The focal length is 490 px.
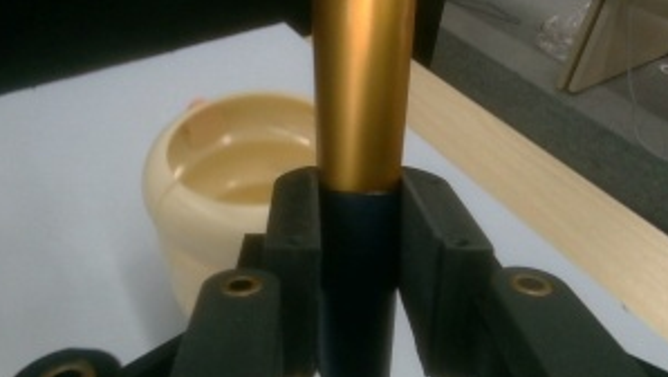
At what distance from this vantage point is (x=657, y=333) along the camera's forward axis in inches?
11.41

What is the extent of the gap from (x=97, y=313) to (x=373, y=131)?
236 millimetres

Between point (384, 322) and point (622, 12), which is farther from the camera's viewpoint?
point (622, 12)

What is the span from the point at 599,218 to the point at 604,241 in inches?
0.90

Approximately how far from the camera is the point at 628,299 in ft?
1.009

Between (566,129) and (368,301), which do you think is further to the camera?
(566,129)

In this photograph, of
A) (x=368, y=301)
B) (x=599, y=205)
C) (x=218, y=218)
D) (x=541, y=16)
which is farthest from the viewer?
(x=541, y=16)

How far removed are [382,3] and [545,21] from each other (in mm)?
2266

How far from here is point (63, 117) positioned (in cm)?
38.1

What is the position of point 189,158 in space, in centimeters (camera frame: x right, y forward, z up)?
(-7.0, 23.3, 1.5)

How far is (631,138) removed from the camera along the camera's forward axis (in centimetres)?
152.7

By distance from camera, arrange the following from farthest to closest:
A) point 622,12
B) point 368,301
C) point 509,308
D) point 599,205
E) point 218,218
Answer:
point 622,12 → point 599,205 → point 218,218 → point 368,301 → point 509,308

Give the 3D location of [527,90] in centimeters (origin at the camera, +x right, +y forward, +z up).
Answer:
(65.9, 168.4, 33.4)

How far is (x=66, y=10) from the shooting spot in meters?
0.464

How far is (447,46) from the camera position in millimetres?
1886

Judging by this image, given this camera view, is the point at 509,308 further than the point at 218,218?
No

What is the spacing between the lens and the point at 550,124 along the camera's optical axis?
1556mm

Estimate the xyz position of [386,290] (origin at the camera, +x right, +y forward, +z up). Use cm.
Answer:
(1.0, 9.0, -1.9)

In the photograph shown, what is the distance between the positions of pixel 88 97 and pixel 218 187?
0.224m

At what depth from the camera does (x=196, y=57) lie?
45.6cm

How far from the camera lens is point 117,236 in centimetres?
29.9

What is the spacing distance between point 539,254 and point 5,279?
12.52 inches
